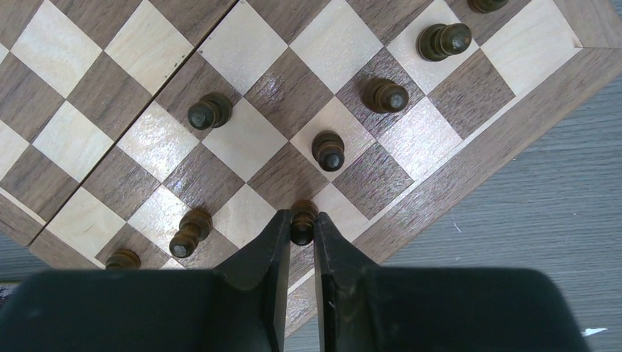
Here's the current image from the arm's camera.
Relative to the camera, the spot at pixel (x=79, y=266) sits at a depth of 174 mm.
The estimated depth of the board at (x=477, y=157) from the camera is 156 mm.
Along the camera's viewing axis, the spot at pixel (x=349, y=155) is 156 mm out.
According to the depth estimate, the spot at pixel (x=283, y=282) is 100 mm from the camera.
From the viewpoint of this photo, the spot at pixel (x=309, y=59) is 142 mm away.
